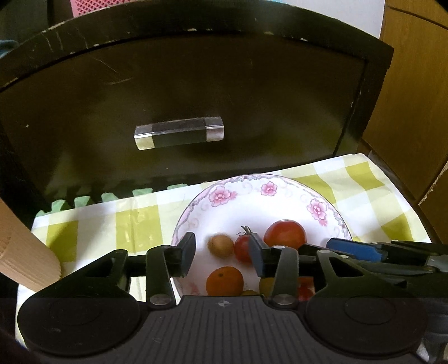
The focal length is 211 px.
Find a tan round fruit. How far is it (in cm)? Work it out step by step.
Pixel: (220, 246)
Opposite edges: (220, 233), (220, 258)
Span in the image = 258 − 233 = 25 px
True span ≈ 2.5 cm
Depth = focal length × true span / span in the image = 211 × 2.5 / 25 = 21.1 cm
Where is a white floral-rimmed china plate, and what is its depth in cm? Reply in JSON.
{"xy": [283, 193], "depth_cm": 24.2}
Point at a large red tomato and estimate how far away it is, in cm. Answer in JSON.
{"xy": [286, 234], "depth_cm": 18.4}
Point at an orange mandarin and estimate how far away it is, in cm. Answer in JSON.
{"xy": [224, 281], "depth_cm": 16.5}
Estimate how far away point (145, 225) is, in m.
0.231
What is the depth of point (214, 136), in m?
0.212
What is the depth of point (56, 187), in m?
0.224
